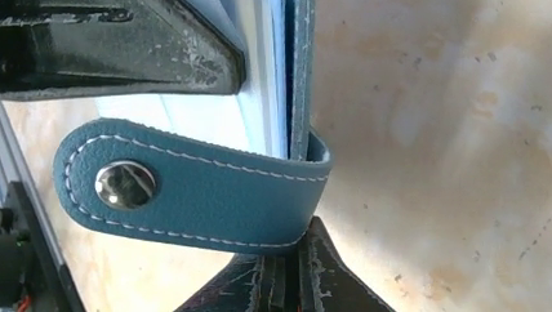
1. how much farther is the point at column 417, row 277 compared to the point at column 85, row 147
8.9 cm.
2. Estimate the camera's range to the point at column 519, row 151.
15.7 cm.
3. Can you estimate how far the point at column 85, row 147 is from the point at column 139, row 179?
1.0 cm.
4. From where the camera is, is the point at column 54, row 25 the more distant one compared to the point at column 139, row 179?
Yes.
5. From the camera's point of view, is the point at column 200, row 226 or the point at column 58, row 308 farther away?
The point at column 58, row 308.
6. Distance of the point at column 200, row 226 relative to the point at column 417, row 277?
10.4 cm.
